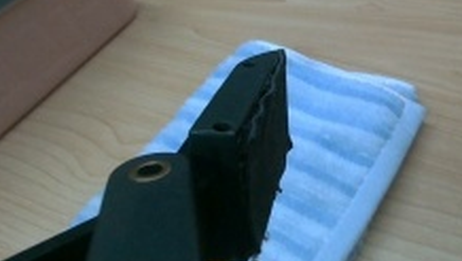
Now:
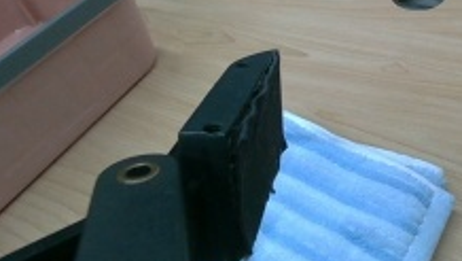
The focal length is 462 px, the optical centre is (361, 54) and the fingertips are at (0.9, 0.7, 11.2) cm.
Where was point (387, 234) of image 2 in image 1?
[360, 140]
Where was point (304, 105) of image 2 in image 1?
[283, 42]
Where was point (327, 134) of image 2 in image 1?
[303, 59]
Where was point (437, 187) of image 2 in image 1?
[408, 100]
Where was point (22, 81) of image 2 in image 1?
[1, 18]
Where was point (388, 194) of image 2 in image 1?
[362, 106]
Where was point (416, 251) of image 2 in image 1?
[388, 153]
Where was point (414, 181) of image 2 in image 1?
[386, 93]
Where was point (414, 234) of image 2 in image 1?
[386, 139]
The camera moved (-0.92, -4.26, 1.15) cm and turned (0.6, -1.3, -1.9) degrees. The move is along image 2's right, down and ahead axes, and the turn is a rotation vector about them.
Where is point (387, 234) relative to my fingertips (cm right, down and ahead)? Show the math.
Same point in image 1: (360, 140)
Lens distortion: small
With the camera's turn undone = (360, 140) rotated by (-0.6, 1.3, 1.9) degrees = (368, 145)
Disparity in y = 145 - 234 = -89 px
Pixels from centre = 145 - 54 = 91 px
Depth = (focal length · move down - pixels from centre · move ahead) / disparity = (462 · (-4.26) - 91 · 1.15) / (-89) = (-1968.12 - 104.65) / (-89) = -2072.77 / (-89) = 23.3 cm
Right of the camera = (x - centre x) · depth / focal length = (387 - 361) · 23.3 / 462 = 1.3 cm
Down from the camera = (y - centre y) · depth / focal length = (234 - 54) · 23.3 / 462 = 9.1 cm
From the fingertips = (right, down, depth) - fingertips = (1.3, 9.1, 23.3) - (0.9, 0.7, 11.2) = (0.4, 8.4, 12.1) cm
Between the fingers? no
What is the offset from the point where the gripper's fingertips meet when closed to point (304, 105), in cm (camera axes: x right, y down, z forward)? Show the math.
Same point in image 1: (283, 42)
Lens distortion: small
With the camera's turn undone = (283, 42) rotated by (-0.6, 1.3, 1.9) degrees = (294, 44)
Disparity in y = 44 - 105 = -61 px
Pixels from centre = 44 - 54 = -10 px
Depth = (focal length · move down - pixels from centre · move ahead) / disparity = (462 · (-4.26) - (-10) · 1.15) / (-61) = (-1968.12 - (-11.5)) / (-61) = -1956.62 / (-61) = 32.1 cm
Right of the camera = (x - centre x) · depth / focal length = (304 - 361) · 32.1 / 462 = -4.0 cm
Down from the camera = (y - centre y) · depth / focal length = (105 - 54) · 32.1 / 462 = 3.5 cm
From the fingertips = (right, down, depth) - fingertips = (-4.0, 3.5, 32.1) - (0.9, 0.7, 11.2) = (-4.9, 2.8, 20.9) cm
Between the fingers? no
